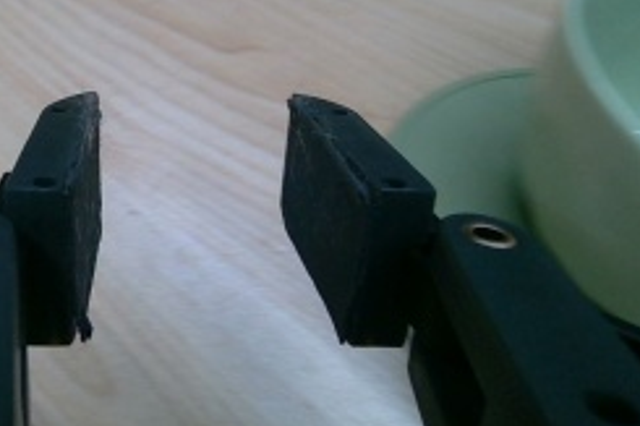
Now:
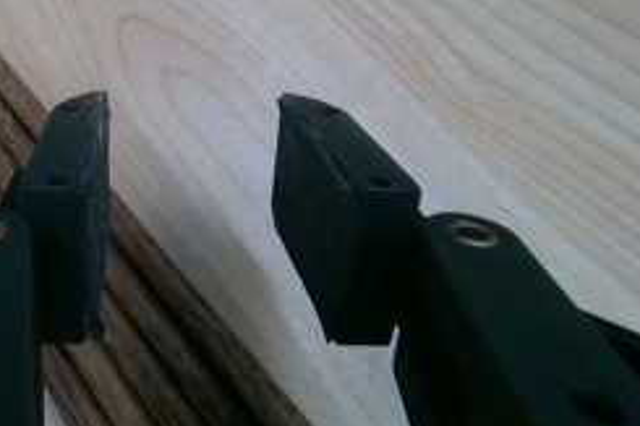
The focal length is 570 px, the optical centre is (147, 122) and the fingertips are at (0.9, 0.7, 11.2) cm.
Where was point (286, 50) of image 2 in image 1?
out of view
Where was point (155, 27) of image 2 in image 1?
out of view
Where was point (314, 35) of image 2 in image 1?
[12, 116]
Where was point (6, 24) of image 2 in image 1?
out of view
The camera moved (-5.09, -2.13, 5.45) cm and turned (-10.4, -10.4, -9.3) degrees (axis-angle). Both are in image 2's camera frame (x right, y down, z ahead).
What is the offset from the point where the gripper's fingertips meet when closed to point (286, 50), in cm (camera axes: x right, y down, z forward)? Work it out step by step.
In image 1: out of view, so can't triangulate
Depth by eye: about 14.7 cm
Right of the camera = (x - centre x) * depth / focal length = (286 - 147) * 14.7 / 570 = 3.6 cm
Down from the camera = (y - centre y) * depth / focal length = (50 - 122) * 14.7 / 570 = -1.9 cm
From the fingertips = (right, down, depth) - fingertips = (3.6, -1.9, 14.7) - (0.9, 0.7, 11.2) = (2.7, -2.6, 3.5) cm
Between the fingers? no
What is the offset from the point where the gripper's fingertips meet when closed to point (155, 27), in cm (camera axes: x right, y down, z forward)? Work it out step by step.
In image 1: out of view, so can't triangulate
Depth by eye: about 15.3 cm
Right of the camera = (x - centre x) * depth / focal length = (155 - 147) * 15.3 / 570 = 0.2 cm
Down from the camera = (y - centre y) * depth / focal length = (27 - 122) * 15.3 / 570 = -2.5 cm
From the fingertips = (right, down, depth) - fingertips = (0.2, -2.5, 15.3) - (0.9, 0.7, 11.2) = (-0.7, -3.2, 4.1) cm
Between the fingers? no
